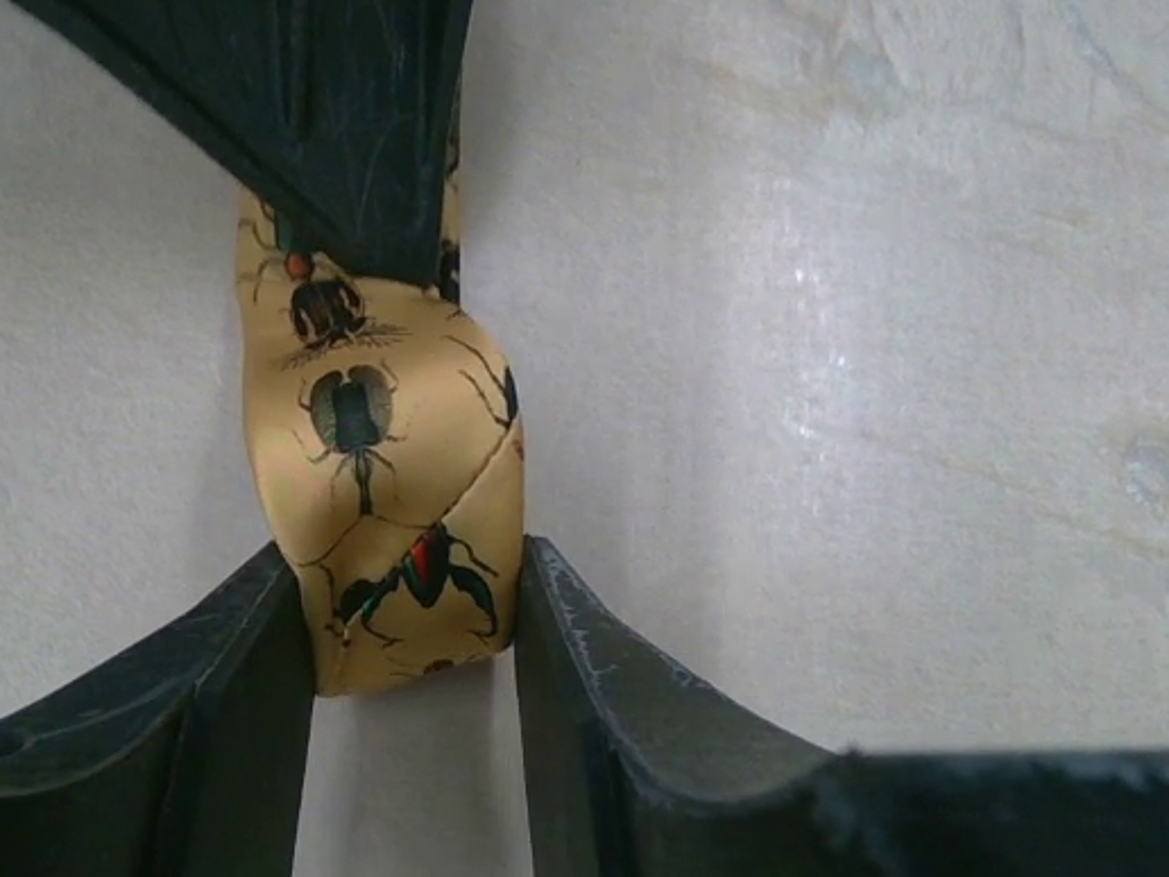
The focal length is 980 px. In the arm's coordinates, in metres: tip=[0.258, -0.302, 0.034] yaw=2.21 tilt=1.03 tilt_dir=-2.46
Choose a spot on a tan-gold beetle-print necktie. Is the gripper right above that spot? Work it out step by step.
Tan-gold beetle-print necktie: pixel (384, 399)
Where the gripper would land: (417, 554)
Error right in the image ≈ -0.003 m
Error up in the image ≈ 0.018 m
Image right, in the arm's axes = (cos(yaw), sin(yaw)) = (cos(2.21), sin(2.21)) = (-0.597, 0.803)
Image up, in the arm's axes = (-sin(yaw), cos(yaw)) = (-0.803, -0.597)
Move = error right × image right + error up × image up = -0.003 × (-0.597, 0.803) + 0.018 × (-0.803, -0.597) = (-0.013, -0.013) m
Target = tip + move = (0.258, -0.302) + (-0.013, -0.013) = (0.245, -0.315) m
Distance to move = √((-0.013)² + (-0.013)²) = 0.018 m
Lined up (within 0.02 m)? 0.018 < 0.02, so yes
